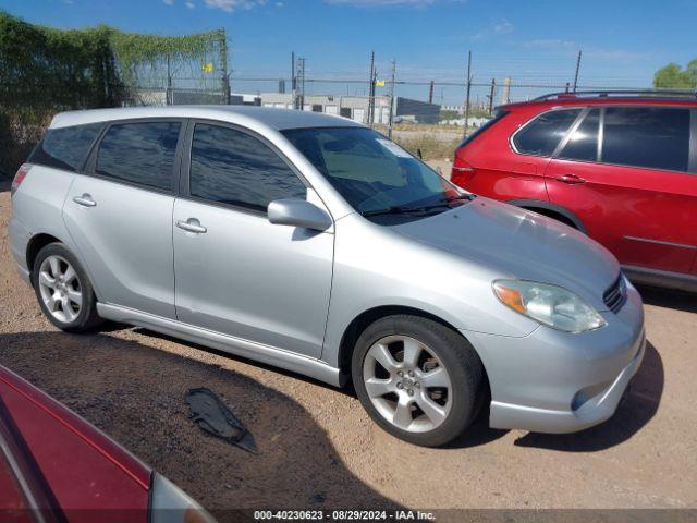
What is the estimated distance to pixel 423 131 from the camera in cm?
2269

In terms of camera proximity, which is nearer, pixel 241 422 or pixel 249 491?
pixel 249 491

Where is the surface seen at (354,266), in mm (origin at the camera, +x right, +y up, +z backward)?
(31, -25, -2914)

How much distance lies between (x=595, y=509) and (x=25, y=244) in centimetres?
413

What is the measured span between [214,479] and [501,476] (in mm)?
1394

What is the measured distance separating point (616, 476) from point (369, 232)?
68.1 inches

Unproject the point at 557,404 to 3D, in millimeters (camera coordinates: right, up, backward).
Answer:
(976, -670, -2629)

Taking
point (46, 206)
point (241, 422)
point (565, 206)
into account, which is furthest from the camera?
point (565, 206)

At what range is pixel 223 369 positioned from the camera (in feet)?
12.2

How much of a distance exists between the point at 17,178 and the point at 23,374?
5.36 feet

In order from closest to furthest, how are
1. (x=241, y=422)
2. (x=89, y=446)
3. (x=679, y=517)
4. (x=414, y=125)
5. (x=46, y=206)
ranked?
(x=89, y=446) < (x=679, y=517) < (x=241, y=422) < (x=46, y=206) < (x=414, y=125)

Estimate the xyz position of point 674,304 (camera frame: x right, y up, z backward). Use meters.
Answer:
(2.98, -0.39, -5.12)

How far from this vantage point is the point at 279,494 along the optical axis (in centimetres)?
259

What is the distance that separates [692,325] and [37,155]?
17.7 ft

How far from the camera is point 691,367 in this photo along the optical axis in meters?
3.90

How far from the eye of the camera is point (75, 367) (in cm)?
369

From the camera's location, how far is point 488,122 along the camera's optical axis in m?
5.49

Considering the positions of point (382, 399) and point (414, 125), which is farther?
point (414, 125)

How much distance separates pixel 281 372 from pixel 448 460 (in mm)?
1298

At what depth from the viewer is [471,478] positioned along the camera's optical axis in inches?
108

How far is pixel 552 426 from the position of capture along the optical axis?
2.67 metres

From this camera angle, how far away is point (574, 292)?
2.75m
